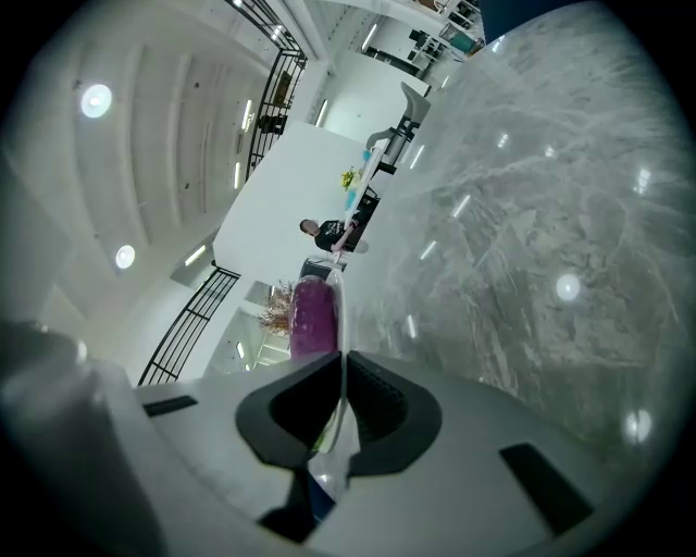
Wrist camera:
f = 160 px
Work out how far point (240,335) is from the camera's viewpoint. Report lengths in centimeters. 454.9 centimeters or so.
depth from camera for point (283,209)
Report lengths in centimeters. Roughly 315.0 centimeters from the viewpoint.
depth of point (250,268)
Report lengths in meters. Maybe 4.321 meters.
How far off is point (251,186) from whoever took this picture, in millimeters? The depth is 2862 millimeters.
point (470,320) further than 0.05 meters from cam Yep.
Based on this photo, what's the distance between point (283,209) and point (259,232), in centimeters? Around 91.0 centimeters, point to point.
